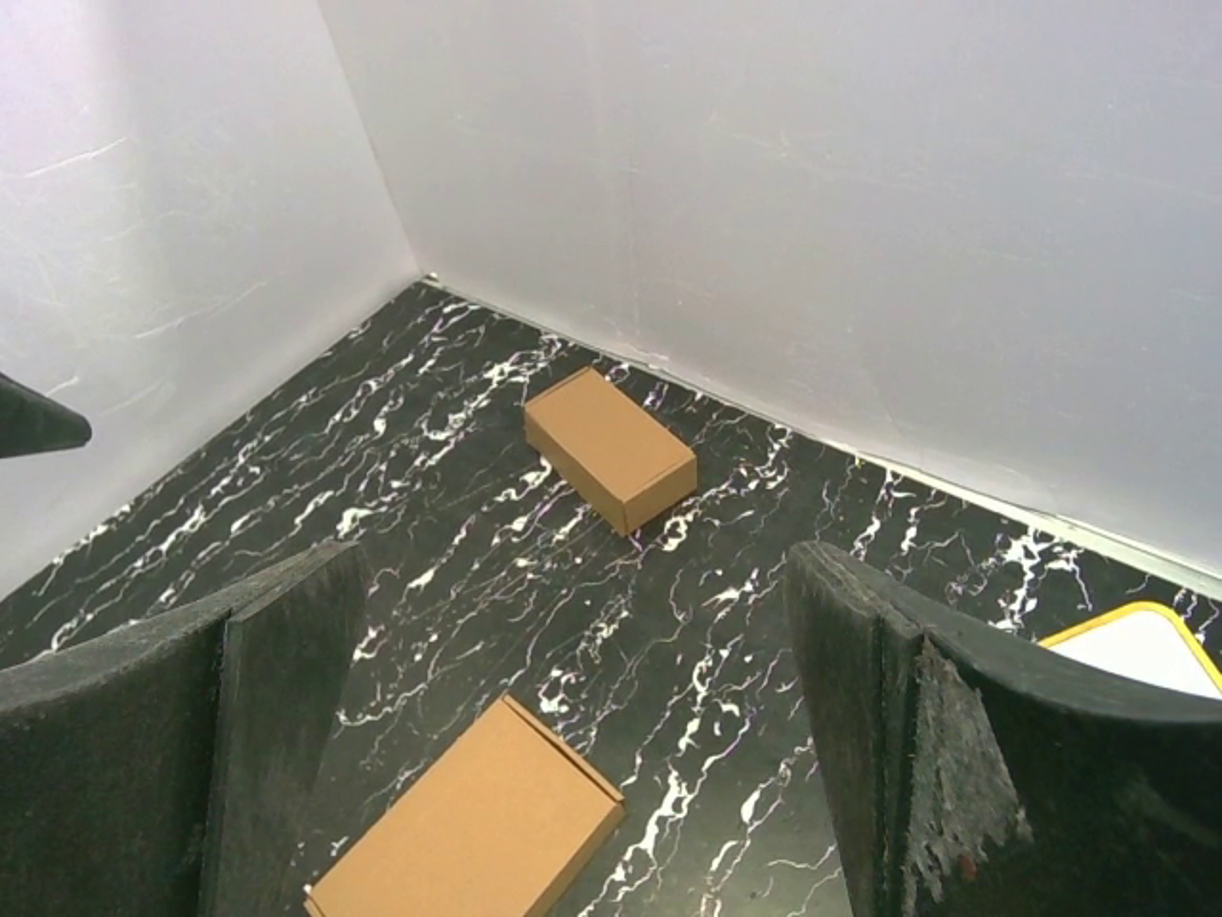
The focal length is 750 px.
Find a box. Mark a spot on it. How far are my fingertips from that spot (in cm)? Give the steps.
Where the fingertips would meet: pixel (571, 550), depth ≈ 14.9 cm
Box: pixel (621, 459), depth ≈ 74.5 cm
Ahead = object depth - fingertip depth = 74.5 - 14.9 = 59.6 cm
Right of the fingertips ≈ 1.7 cm
Down from the fingertips ≈ -2.3 cm
Total distance = √(ahead² + right² + down²) = √(59.6² + 1.7² + (-2.3)²) = 59.7 cm
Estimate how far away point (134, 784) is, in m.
0.074
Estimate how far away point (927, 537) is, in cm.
70.3
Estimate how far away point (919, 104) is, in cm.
55.2
